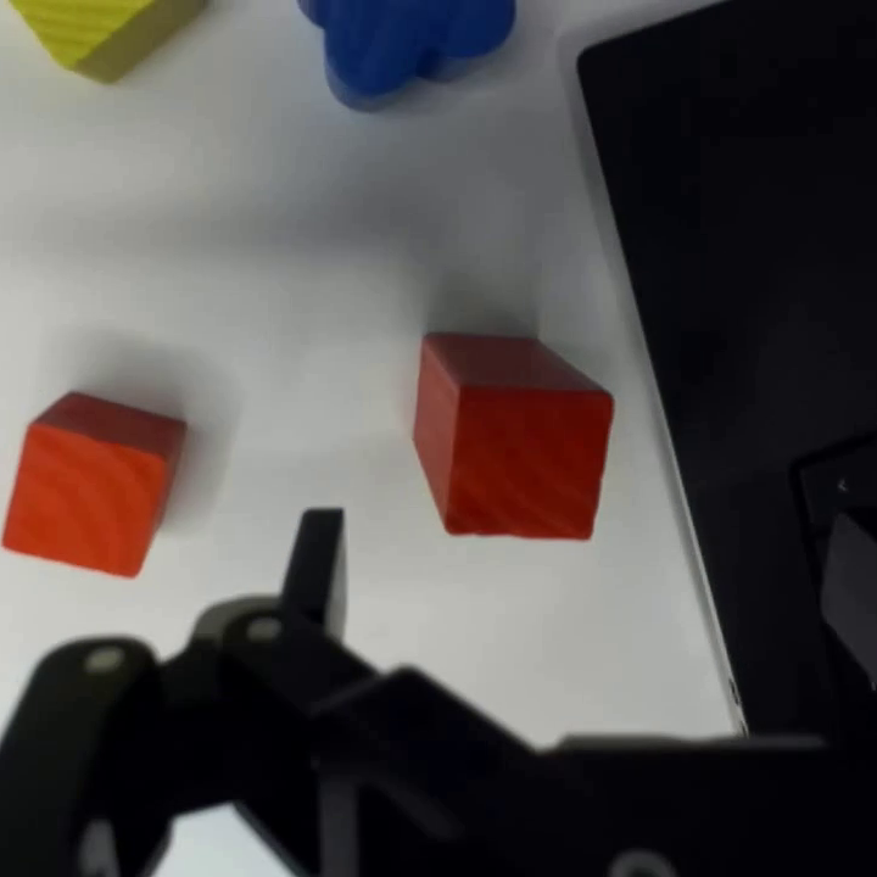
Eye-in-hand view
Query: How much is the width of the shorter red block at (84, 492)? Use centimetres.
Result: 3.1 cm.
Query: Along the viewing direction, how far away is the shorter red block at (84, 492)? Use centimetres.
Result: 18.7 cm.
